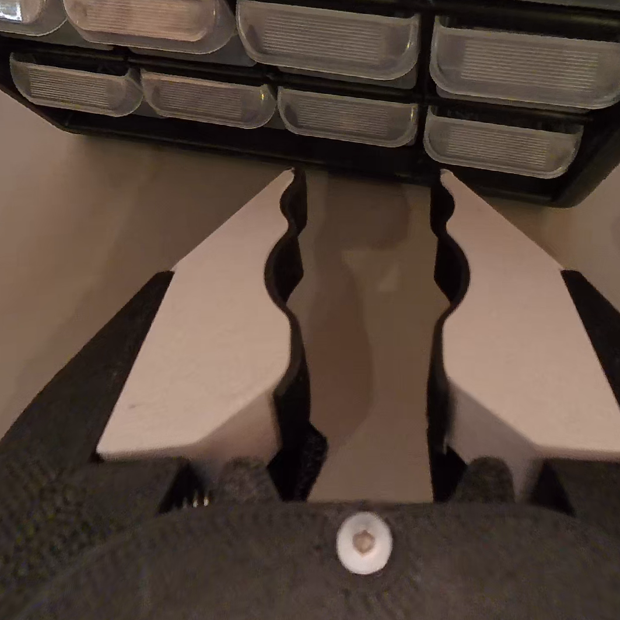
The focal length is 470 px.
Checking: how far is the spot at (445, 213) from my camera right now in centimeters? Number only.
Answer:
11.6
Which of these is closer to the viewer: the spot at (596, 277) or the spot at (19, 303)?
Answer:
spot at (596, 277)
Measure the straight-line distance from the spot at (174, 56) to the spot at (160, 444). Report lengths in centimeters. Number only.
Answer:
15.7
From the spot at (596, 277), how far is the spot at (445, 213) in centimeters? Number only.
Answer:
12.1
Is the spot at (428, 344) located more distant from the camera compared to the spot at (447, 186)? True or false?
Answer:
True
